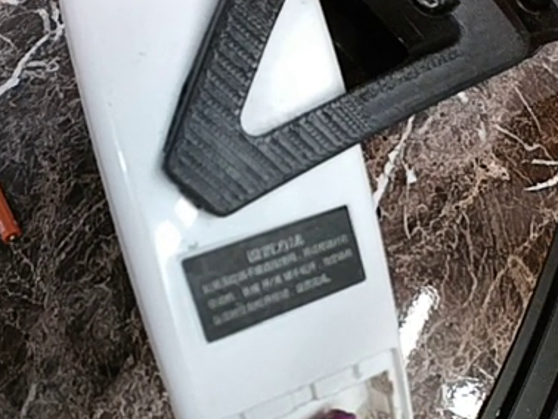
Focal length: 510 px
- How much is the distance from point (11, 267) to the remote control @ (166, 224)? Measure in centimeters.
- It's about 18.4 cm.
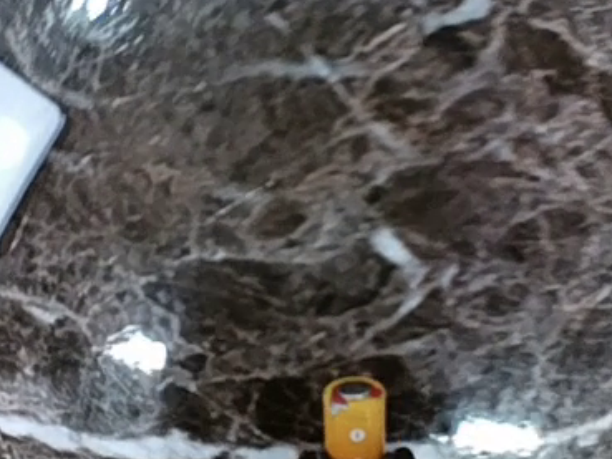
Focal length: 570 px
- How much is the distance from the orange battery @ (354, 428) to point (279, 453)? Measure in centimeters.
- It's about 1.9 cm.
